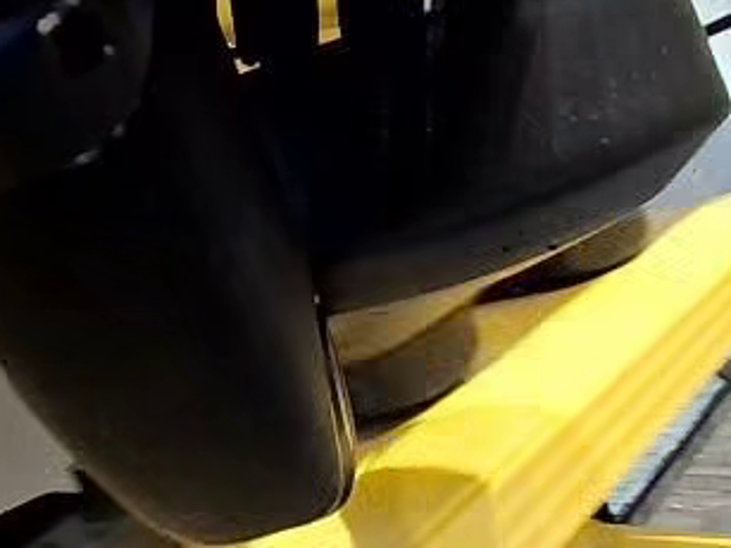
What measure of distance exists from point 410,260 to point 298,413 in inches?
1.03

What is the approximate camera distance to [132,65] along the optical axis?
0.065 m

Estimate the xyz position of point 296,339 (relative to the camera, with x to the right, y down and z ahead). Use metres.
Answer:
(-0.009, 0.008, 0.094)

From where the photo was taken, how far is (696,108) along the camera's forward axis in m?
0.115

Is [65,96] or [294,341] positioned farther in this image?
[294,341]

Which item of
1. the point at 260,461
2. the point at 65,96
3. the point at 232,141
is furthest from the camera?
the point at 260,461

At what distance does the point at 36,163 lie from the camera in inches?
2.40

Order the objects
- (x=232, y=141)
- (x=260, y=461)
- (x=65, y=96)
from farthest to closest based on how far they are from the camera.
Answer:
(x=260, y=461) > (x=232, y=141) > (x=65, y=96)

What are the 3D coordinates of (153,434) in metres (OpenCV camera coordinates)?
(-0.028, 0.021, 0.094)

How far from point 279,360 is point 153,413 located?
17 mm

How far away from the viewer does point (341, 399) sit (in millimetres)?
117

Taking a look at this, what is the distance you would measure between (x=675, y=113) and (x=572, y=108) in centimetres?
1.9

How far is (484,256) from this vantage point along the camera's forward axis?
0.105m

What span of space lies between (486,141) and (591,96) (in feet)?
0.066

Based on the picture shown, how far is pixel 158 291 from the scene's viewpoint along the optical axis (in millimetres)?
78

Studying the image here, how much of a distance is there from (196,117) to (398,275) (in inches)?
1.57

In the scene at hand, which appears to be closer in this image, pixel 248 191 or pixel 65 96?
pixel 65 96

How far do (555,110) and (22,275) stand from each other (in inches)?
2.92

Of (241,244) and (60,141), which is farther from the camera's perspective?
(241,244)

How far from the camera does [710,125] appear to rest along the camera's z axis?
0.390 ft

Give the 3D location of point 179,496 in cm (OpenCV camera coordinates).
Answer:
(-2.6, 3.1, 10.3)

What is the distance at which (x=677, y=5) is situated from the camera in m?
0.119

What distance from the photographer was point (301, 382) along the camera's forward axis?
0.099 metres
